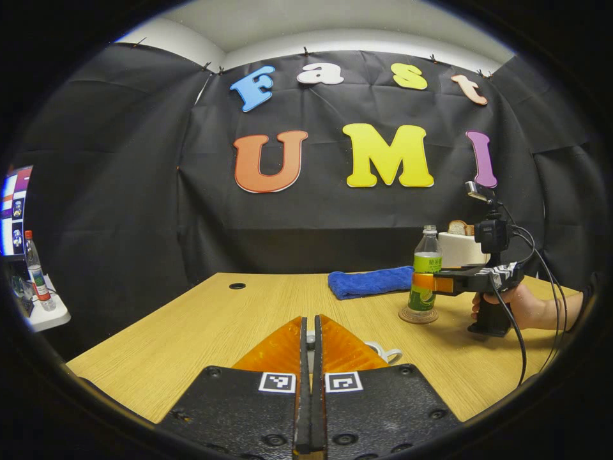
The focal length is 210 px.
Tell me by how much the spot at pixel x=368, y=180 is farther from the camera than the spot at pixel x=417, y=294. 0.362 meters
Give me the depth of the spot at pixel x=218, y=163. 0.770 meters
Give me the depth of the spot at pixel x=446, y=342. 0.221 meters
